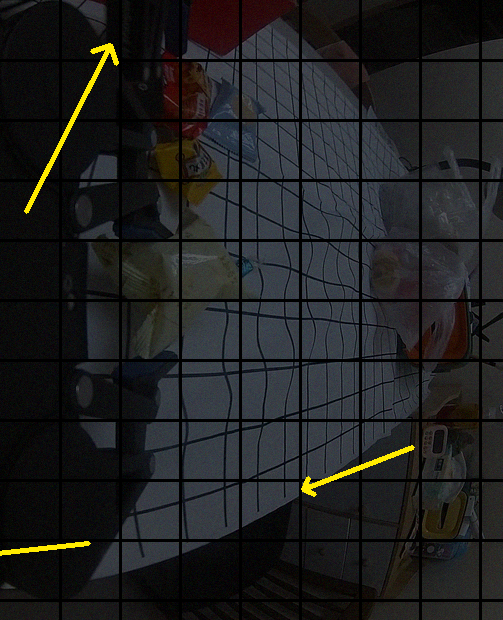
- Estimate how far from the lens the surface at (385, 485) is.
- About 0.584 metres.
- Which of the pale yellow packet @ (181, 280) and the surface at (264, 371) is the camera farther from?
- The surface at (264, 371).
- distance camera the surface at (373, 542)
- About 0.568 metres.
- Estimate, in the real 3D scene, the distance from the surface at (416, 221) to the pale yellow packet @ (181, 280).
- About 0.560 metres.
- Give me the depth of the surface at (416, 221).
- About 0.523 metres.
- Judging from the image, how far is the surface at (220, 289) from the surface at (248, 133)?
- About 0.201 metres.
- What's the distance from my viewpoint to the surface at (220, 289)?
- About 0.140 metres.
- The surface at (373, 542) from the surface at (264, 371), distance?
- About 0.698 metres.
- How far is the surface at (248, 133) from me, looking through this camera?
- About 0.261 metres.
